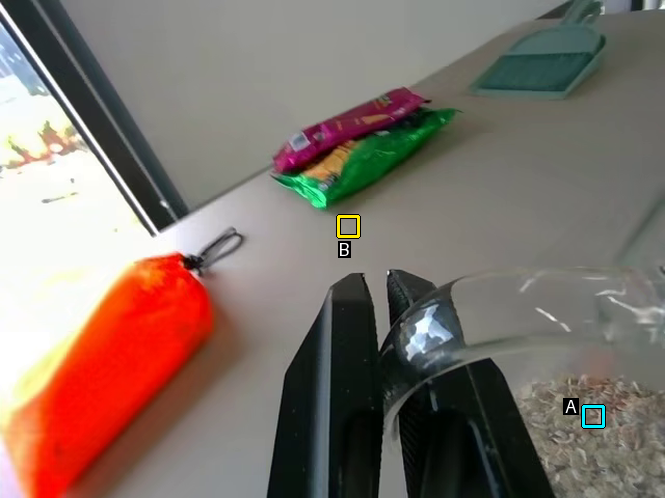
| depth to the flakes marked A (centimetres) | 17 |
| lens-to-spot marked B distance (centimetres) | 39 |
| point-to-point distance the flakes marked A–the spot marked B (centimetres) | 26 |
